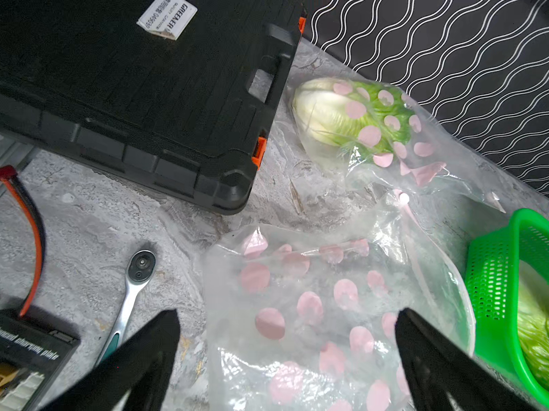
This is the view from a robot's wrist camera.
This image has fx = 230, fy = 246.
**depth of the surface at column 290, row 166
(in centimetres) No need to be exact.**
35

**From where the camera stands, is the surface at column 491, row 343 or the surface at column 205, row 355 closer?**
surface at column 205, row 355

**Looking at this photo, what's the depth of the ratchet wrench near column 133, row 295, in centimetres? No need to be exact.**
24

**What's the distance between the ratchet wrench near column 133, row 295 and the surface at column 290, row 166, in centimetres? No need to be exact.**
24

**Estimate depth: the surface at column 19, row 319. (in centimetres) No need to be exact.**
22

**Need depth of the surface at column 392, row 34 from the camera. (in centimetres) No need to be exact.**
40

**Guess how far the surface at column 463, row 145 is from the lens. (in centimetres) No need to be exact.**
53

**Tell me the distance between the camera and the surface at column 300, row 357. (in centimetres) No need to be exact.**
18

